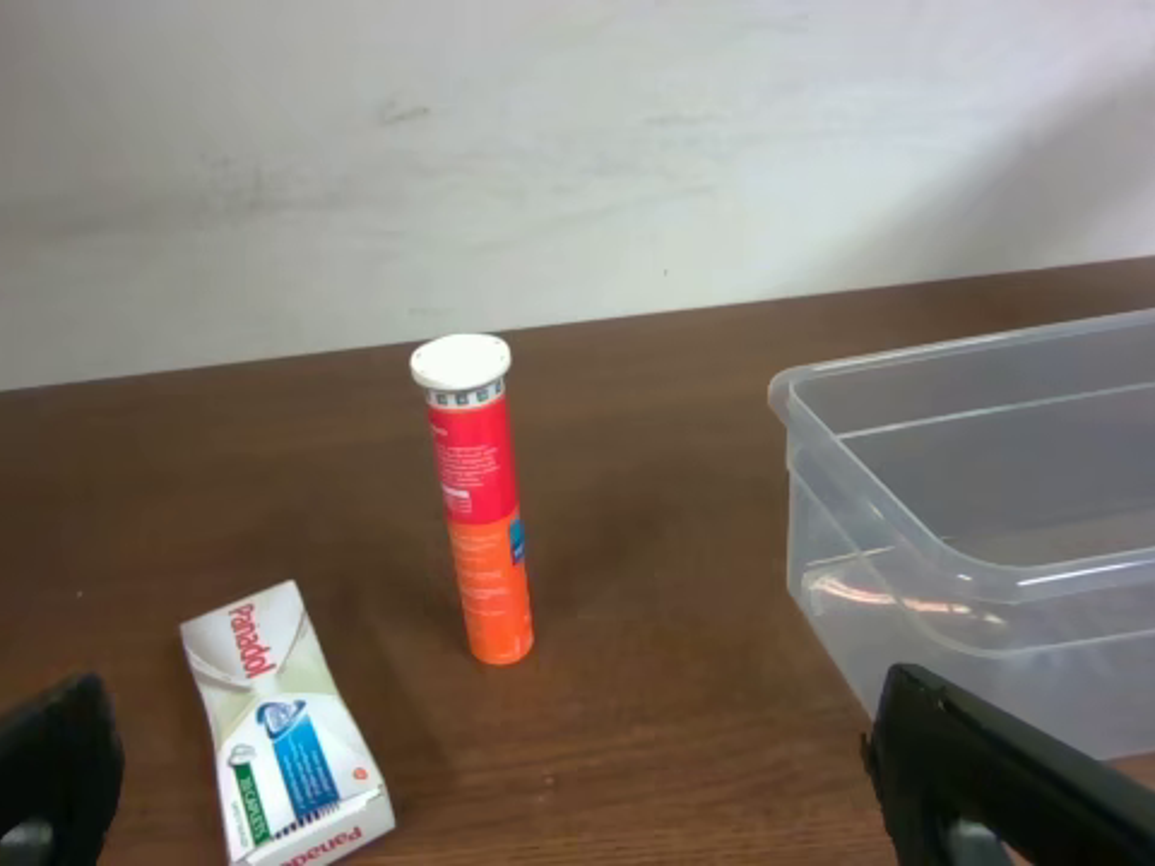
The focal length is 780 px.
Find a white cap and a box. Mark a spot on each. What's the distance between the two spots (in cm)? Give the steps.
White cap: pixel (460, 362), depth ≈ 26.7 cm
Box: pixel (299, 780), depth ≈ 24.9 cm
Offset in the image plane ≈ 14.5 cm
Depth offset = 26.7 - 24.9 = 1.8 cm
Total distance = sqrt(offset in the image plane^2 + depth offset^2) = sqrt(14.5^2 + 1.8^2) = 14.6 cm
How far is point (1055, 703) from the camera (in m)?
0.233
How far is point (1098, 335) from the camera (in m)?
0.310
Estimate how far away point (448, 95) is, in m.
0.550
